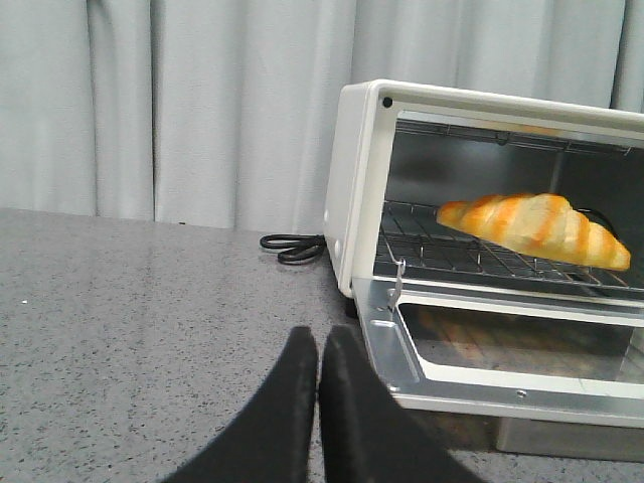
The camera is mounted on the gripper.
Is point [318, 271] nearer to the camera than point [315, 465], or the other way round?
point [315, 465]
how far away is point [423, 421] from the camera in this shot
30.4 centimeters
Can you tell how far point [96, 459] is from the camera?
24.7 centimeters
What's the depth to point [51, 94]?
61.4 centimeters
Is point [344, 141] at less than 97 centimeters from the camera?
yes
